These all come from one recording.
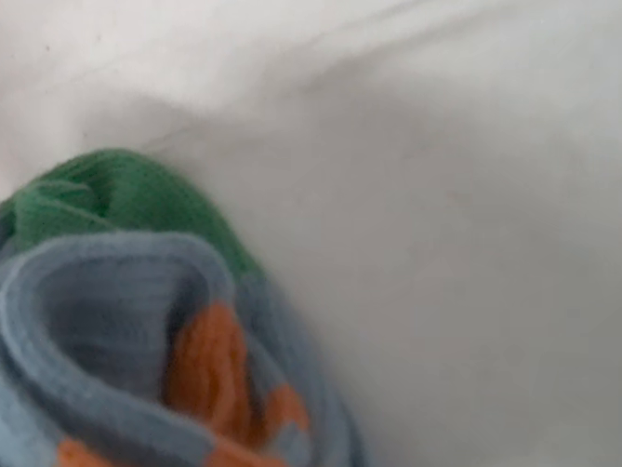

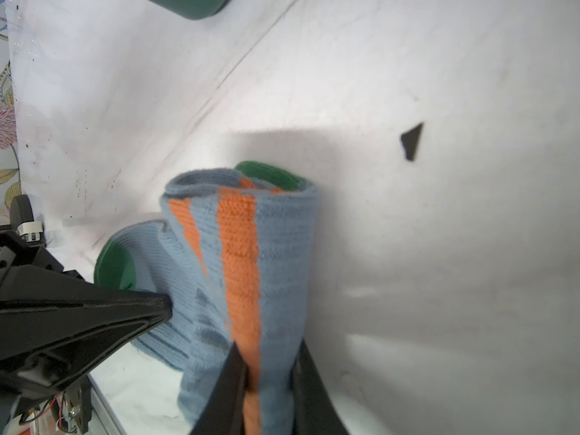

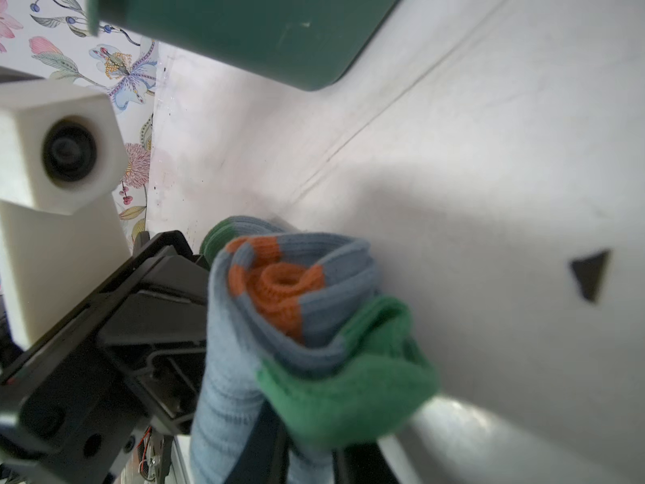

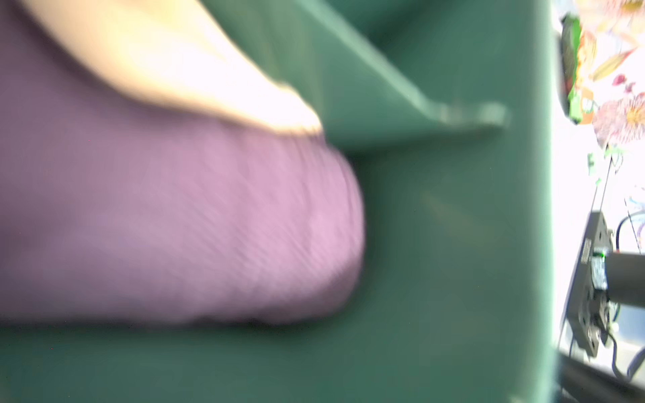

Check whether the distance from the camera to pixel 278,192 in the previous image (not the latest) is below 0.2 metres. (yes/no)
Yes.
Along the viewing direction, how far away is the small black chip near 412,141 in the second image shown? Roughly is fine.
0.07 metres.
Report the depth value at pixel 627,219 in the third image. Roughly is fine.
0.05 metres.
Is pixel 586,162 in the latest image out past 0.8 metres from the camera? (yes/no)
No.
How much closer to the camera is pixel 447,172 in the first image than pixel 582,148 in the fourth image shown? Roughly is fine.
0.27 metres.
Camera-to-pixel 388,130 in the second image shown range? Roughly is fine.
0.08 metres.
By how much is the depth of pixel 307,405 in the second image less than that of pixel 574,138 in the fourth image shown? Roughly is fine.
0.28 metres.
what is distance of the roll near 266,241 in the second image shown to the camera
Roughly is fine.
0.07 metres.
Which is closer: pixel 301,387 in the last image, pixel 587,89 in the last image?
Pixel 301,387 in the last image.
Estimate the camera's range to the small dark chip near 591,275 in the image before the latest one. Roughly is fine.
0.06 metres.
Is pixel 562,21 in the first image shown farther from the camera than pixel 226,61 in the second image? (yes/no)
No.
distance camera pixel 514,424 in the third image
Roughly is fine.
0.07 metres.
